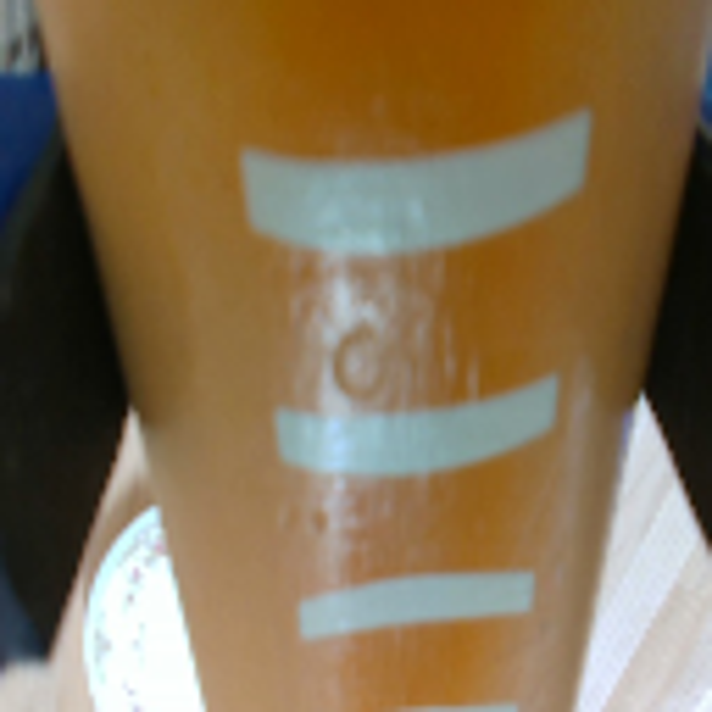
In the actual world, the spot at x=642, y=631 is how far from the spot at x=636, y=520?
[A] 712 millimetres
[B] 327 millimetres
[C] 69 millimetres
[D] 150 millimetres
C
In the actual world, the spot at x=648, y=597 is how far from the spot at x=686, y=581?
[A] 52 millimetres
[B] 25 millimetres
B
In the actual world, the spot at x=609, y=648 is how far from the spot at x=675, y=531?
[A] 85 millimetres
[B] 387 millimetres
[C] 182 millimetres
A
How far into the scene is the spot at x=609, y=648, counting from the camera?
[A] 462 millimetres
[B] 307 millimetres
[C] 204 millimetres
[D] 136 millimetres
A
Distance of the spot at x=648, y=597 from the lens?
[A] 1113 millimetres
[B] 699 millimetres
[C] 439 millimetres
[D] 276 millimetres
C
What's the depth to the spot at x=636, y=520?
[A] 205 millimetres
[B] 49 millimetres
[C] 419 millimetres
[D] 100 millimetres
C
